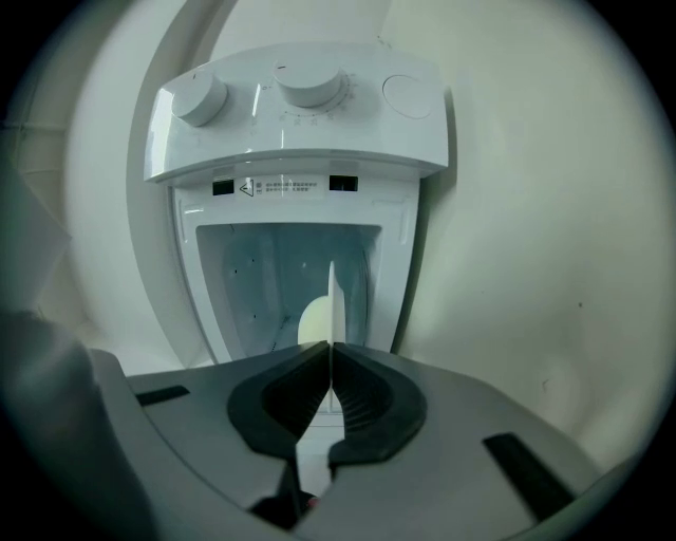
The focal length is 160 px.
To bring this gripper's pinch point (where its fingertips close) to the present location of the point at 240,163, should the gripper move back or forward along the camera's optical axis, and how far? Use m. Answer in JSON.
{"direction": "back", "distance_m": 0.019}

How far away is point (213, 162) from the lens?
0.263 feet

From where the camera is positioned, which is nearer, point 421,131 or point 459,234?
point 421,131

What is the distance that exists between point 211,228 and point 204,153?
8.7 centimetres

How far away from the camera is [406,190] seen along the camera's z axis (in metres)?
0.119

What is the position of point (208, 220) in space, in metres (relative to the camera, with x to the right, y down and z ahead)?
(-0.115, -0.042, 0.119)

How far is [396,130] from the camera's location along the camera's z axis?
7.7cm

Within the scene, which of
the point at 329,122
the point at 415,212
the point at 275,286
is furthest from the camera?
the point at 275,286

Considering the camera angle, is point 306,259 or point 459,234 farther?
point 306,259

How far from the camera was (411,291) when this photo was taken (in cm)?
17.2

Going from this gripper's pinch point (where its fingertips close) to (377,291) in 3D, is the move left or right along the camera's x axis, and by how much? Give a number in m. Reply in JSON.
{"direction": "right", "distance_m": 0.047}

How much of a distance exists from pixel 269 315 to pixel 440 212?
0.393 meters

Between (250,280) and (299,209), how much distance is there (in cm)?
22.4

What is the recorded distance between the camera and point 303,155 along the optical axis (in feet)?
0.286

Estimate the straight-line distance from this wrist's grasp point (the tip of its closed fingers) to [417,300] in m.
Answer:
0.110

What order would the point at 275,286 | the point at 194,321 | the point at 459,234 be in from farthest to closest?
the point at 275,286 → the point at 194,321 → the point at 459,234

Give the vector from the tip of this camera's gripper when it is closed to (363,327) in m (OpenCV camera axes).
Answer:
(0.041, 0.021, 0.081)

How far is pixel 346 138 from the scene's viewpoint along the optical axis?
79mm

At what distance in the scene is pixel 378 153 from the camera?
0.274 feet

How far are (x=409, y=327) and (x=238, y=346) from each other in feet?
0.744

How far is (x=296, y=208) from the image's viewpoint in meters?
0.121

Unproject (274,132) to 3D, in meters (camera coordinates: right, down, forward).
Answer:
(-0.037, -0.080, 0.075)

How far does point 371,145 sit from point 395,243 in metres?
0.081

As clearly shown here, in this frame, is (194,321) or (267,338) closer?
(194,321)

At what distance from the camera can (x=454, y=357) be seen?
9.7 cm

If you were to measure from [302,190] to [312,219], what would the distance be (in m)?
0.024

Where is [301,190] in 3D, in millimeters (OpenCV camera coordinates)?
(-27, -60, 117)
